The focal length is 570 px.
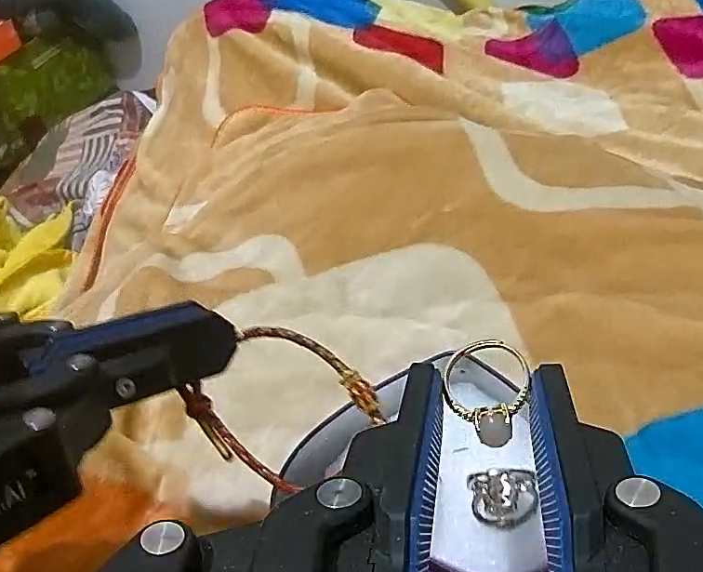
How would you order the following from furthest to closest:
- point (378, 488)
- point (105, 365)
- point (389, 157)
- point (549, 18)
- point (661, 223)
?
point (549, 18)
point (389, 157)
point (661, 223)
point (105, 365)
point (378, 488)

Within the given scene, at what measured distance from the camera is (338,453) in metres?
0.194

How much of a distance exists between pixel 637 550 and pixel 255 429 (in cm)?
20.8

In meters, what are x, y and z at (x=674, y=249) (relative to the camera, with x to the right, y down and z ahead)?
(0.154, -0.016, 0.246)

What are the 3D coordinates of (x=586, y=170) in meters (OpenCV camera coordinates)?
(0.133, -0.066, 0.305)

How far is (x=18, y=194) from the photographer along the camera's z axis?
3.453 feet

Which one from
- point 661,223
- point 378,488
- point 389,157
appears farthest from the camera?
point 389,157

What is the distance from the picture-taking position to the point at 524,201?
29.3 cm

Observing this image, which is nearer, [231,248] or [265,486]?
[265,486]

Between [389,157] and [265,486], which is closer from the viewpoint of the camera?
[265,486]

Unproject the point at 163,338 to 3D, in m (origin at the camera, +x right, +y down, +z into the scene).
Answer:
(-0.051, 0.014, 0.148)

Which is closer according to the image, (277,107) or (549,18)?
(277,107)

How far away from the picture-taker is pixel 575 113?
509 millimetres

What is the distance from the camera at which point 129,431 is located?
10.65 inches

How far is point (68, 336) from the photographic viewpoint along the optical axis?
154 millimetres

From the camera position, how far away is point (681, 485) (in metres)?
0.165

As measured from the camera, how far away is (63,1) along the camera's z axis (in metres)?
1.418

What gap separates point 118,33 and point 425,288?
1757 millimetres

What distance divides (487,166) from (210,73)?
16.99 inches

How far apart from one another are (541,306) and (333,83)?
1.302 ft

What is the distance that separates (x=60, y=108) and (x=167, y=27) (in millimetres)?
414

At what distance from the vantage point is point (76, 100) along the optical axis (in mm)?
1603

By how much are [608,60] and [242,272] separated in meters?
0.482
